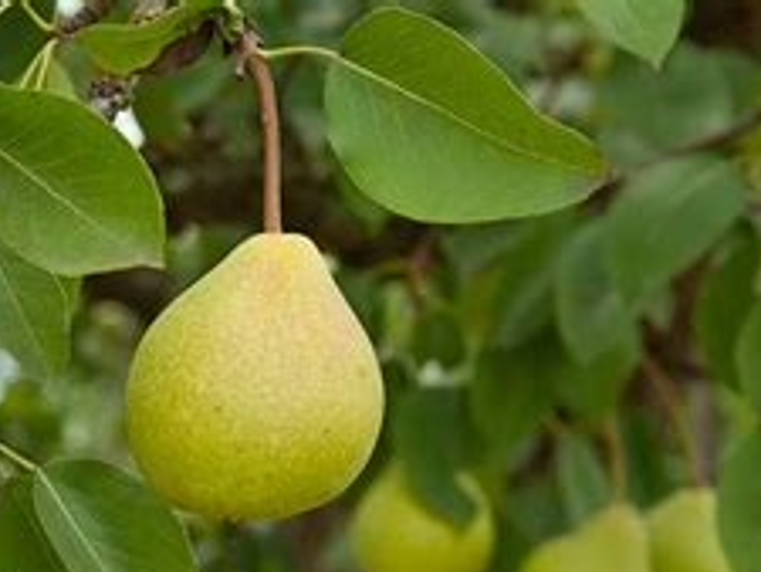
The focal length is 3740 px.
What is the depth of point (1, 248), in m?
1.000
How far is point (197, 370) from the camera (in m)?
0.999
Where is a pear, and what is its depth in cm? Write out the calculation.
Location: (255, 387)
Endpoints: (211, 516), (306, 238)
Span in the image = √((306 − 211)² + (516 − 238)²) = 294 px
Real span ≈ 7.8 cm
Distance from the camera = focal length × real span / span in the image = 3740 × 7.8 / 294 = 99.2 cm
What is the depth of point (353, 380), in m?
1.013
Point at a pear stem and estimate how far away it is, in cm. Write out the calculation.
Location: (268, 126)
Endpoints: (251, 32), (279, 231)
Span in the image = √((279 − 251)² + (231 − 32)²) = 201 px
Real span ≈ 5.5 cm
Distance from the camera = focal length × real span / span in the image = 3740 × 5.5 / 201 = 102.3 cm
